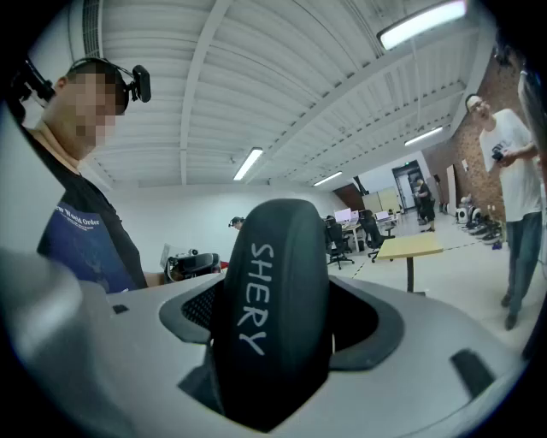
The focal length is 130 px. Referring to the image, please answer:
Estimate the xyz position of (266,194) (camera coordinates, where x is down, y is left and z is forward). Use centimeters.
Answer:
(-71.1, 25.4, 417.6)

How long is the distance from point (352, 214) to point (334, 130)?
8.514 feet

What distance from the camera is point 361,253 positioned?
3001mm

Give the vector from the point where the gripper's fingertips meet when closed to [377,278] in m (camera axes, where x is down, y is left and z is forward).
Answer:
(0.968, -1.704, 1.562)

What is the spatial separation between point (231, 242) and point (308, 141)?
3.11m

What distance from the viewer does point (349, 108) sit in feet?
5.51

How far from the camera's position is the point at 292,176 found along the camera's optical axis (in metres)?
4.29

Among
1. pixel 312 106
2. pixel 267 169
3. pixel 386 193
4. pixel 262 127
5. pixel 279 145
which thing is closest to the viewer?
pixel 312 106

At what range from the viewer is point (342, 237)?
265.4 centimetres

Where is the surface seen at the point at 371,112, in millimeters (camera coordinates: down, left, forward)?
(-2028, -1900, 1749)

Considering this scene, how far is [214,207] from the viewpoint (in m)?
3.25

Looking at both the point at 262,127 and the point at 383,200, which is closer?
the point at 262,127

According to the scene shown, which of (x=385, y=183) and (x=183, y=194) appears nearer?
(x=183, y=194)

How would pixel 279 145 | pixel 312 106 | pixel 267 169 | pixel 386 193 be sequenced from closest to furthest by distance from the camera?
pixel 312 106, pixel 279 145, pixel 267 169, pixel 386 193

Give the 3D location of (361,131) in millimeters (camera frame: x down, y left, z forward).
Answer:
(-1940, -2006, 2297)

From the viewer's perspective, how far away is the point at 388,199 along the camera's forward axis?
4.98 metres

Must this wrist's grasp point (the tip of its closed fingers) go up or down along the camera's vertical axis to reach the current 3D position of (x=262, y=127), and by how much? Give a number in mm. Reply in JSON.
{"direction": "up", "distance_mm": 1614}

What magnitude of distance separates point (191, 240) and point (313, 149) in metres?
3.77

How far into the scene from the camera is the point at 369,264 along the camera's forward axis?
7.389ft

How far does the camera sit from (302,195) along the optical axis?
16.774 feet

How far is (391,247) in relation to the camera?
1.09 m

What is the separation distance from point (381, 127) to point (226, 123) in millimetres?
3090

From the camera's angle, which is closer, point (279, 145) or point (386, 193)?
point (279, 145)

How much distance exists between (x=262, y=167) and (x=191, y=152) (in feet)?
5.33

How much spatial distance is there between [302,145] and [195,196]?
9.722ft

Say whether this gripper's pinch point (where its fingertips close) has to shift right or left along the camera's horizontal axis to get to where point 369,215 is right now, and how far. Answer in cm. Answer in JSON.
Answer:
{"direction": "right", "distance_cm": 193.7}

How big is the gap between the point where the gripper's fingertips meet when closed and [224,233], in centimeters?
337.6
